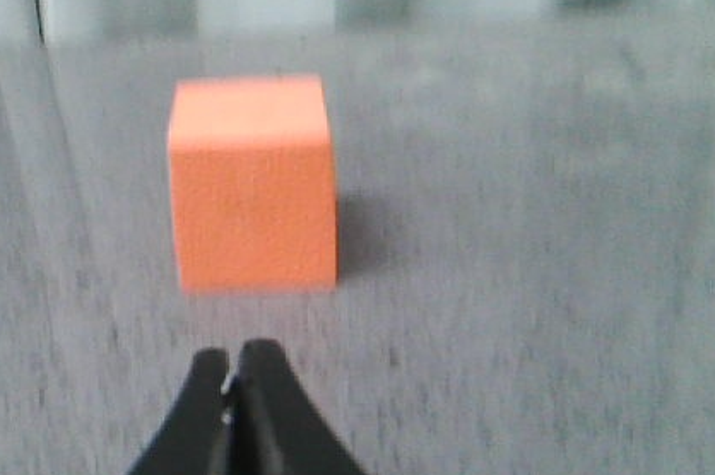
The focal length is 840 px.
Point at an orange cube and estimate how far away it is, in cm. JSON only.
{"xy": [248, 139], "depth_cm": 29.6}
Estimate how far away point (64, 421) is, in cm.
25.5
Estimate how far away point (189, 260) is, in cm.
31.4
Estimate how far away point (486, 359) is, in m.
0.271
